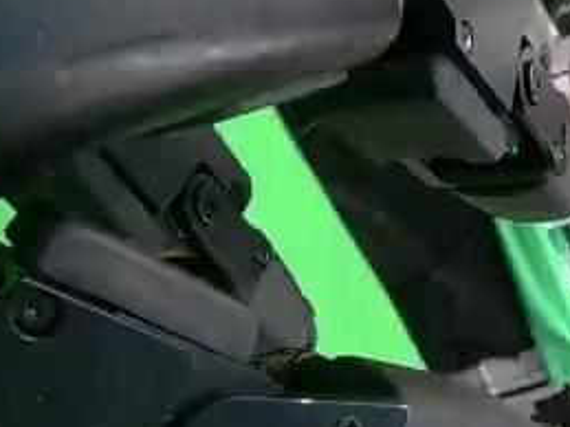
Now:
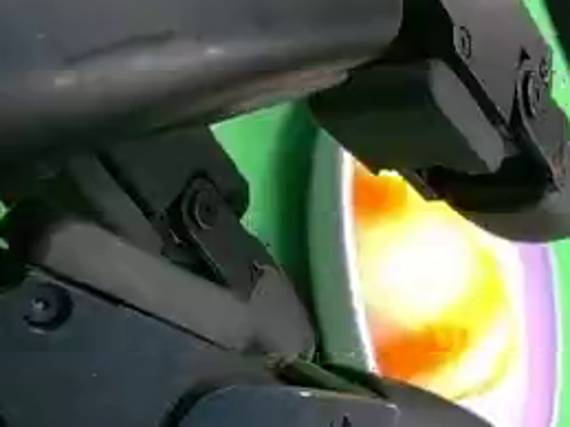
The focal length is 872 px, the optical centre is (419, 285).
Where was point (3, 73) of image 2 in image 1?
on the gripper
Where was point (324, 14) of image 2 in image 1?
on the gripper
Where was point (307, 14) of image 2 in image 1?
on the gripper
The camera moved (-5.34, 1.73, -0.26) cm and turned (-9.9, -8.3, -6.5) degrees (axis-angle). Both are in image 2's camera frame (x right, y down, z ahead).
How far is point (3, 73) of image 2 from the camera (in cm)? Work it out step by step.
In image 1: it moves with the camera, so can't triangulate
Estimated depth ≈ 6.0 cm
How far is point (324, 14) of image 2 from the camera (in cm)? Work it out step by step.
In image 1: it moves with the camera, so can't triangulate
Estimated depth ≈ 8.4 cm
